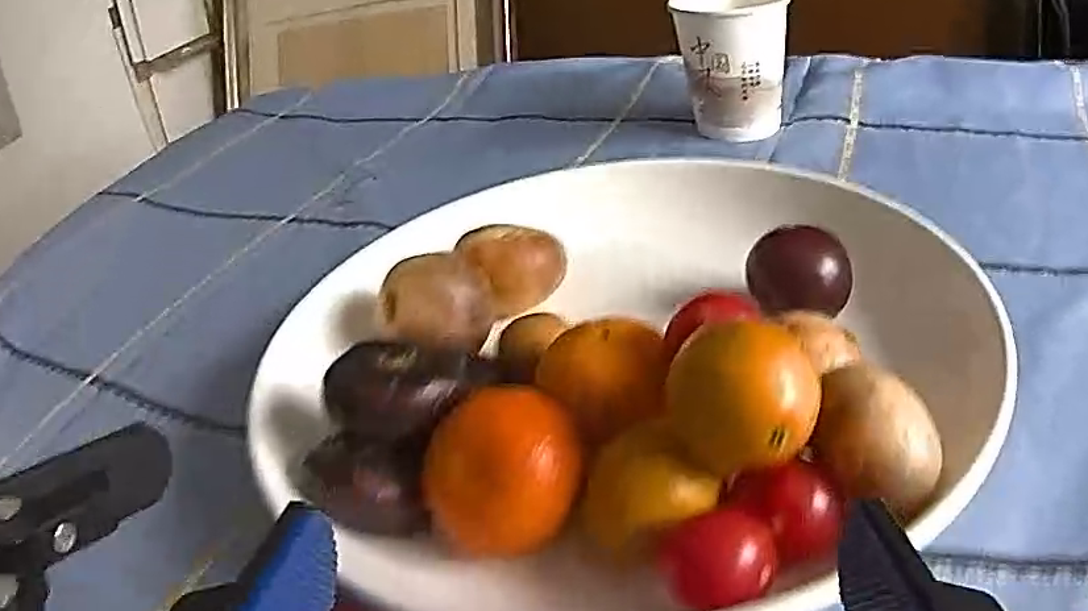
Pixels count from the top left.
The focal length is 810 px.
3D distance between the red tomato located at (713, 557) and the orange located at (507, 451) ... 6.0 cm
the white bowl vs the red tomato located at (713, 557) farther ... the white bowl
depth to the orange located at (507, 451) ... 20.6 cm
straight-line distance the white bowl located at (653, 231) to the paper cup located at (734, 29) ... 15.2 cm
